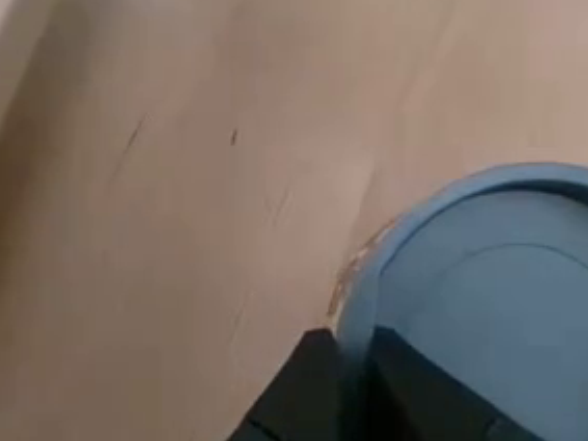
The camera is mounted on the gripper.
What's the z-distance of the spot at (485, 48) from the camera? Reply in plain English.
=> The camera is separated from the spot at (485, 48) by 6.6 in.
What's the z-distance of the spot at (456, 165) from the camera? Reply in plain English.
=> The camera is separated from the spot at (456, 165) by 6.2 in.
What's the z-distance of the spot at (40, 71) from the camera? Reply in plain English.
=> The camera is separated from the spot at (40, 71) by 6.8 in.
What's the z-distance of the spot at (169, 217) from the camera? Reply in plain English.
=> The camera is separated from the spot at (169, 217) by 6.3 in.
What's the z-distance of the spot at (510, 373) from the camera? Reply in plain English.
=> The camera is separated from the spot at (510, 373) by 4.3 in.
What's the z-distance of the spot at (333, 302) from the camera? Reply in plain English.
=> The camera is separated from the spot at (333, 302) by 5.9 in.
